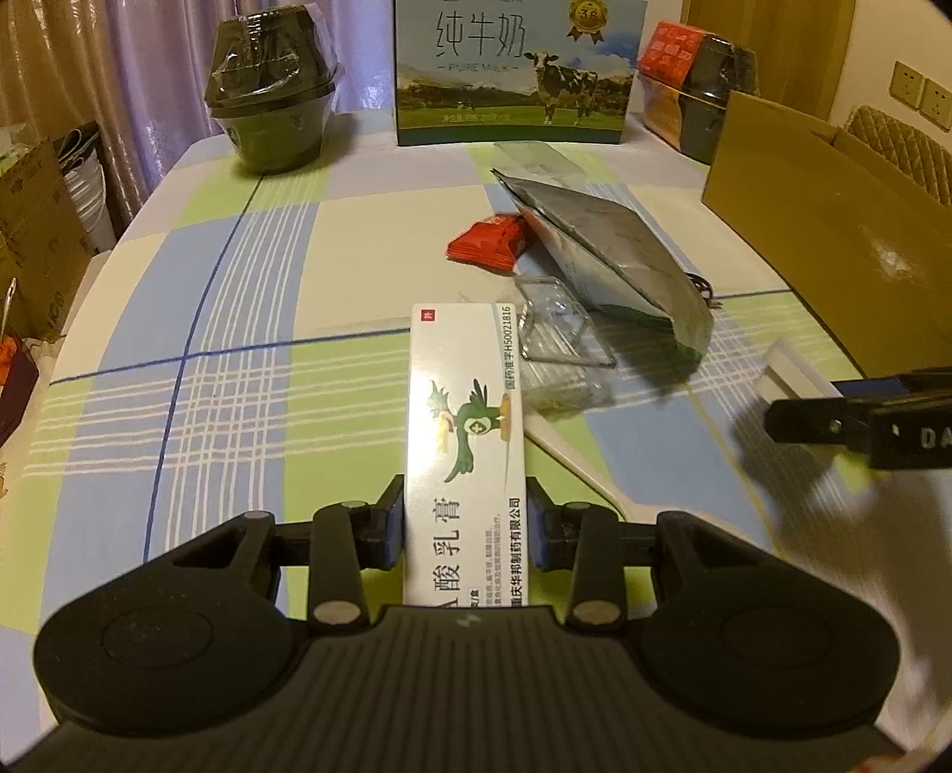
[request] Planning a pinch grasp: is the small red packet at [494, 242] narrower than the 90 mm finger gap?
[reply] Yes.
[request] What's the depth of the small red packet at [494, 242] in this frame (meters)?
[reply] 0.278 m.
